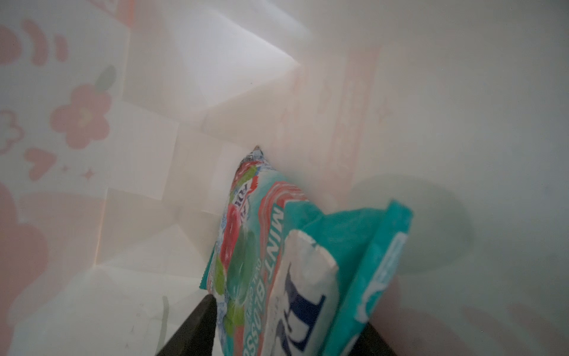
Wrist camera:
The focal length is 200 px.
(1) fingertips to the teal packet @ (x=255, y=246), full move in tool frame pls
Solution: left: 0.8 cm, then up: 1.9 cm, then forward: 1.8 cm
